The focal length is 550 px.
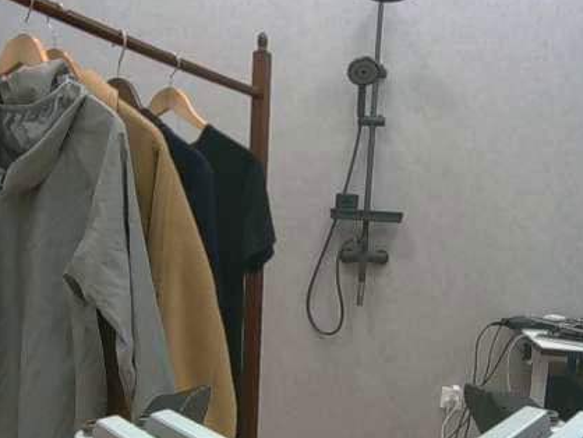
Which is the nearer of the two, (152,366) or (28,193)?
(152,366)

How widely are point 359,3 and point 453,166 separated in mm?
739

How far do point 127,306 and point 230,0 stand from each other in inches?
74.39

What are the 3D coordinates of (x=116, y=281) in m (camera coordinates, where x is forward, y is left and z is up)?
(0.696, 0.221, -0.079)

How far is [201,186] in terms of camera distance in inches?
36.08

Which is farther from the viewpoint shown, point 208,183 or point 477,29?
point 477,29

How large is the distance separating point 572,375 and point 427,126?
105.7 cm

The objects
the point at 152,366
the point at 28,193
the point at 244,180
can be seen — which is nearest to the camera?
the point at 152,366

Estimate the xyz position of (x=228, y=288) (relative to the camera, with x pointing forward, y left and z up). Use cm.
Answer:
(107.7, 12.4, -13.7)

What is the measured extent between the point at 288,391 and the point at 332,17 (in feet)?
5.002

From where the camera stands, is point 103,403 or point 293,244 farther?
point 293,244

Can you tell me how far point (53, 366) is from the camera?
76.4 cm

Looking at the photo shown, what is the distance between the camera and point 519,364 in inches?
79.99

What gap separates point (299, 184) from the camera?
2.252m

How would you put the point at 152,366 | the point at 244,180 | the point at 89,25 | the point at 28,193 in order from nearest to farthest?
the point at 152,366, the point at 28,193, the point at 89,25, the point at 244,180

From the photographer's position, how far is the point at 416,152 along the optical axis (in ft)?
7.150

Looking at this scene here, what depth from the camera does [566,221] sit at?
2.085m

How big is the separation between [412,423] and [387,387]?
0.182 meters

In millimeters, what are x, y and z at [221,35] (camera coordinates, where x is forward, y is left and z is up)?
(2305, 283, 738)

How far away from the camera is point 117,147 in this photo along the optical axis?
2.455 ft

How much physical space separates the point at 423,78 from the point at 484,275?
31.79 inches

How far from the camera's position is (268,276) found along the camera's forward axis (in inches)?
89.40

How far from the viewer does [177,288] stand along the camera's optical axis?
2.613 feet
